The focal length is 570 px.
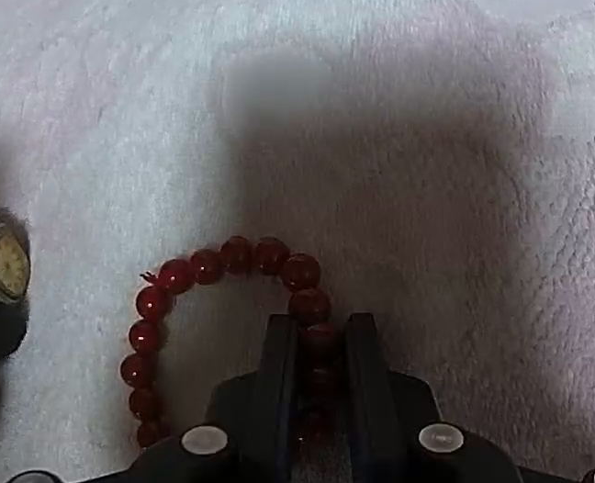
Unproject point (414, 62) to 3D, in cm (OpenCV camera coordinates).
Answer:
(3.1, -4.7, 14.1)

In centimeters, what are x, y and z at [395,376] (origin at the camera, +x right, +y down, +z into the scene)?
(1.9, 2.7, 10.7)

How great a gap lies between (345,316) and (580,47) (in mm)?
88

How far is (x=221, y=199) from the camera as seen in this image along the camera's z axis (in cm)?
15.3

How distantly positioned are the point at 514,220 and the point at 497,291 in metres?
0.02

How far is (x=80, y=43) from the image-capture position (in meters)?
0.22

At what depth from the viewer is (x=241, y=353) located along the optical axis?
135 mm

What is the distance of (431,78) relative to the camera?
0.451ft

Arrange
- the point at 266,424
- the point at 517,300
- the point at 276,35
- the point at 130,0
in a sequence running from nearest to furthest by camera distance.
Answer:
the point at 266,424 < the point at 517,300 < the point at 276,35 < the point at 130,0

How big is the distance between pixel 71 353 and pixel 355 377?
0.314 feet

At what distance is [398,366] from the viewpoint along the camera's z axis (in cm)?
11.8

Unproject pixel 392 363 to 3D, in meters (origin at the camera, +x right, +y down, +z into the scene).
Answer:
(0.020, 0.026, 0.119)

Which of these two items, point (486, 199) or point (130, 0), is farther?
point (130, 0)

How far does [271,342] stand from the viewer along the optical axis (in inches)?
4.47

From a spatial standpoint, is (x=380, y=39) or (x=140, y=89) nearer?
(x=380, y=39)

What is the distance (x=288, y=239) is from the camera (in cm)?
14.0

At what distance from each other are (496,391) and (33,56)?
0.23 m

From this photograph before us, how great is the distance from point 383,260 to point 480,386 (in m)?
0.04

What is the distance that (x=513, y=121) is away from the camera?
125mm

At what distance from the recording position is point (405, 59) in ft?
0.47

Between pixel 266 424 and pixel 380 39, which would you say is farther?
pixel 380 39

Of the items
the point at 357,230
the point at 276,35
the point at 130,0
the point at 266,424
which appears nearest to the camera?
the point at 266,424

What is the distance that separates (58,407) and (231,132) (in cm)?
9.7
